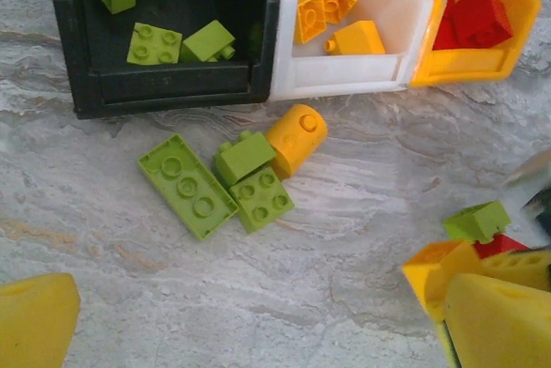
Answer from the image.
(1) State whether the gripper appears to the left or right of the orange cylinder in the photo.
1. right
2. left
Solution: 2
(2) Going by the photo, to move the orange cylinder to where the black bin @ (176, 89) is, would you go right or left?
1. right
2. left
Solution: 2
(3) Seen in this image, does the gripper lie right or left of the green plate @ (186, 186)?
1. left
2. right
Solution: 2
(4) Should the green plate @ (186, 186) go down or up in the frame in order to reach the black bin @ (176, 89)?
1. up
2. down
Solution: 1
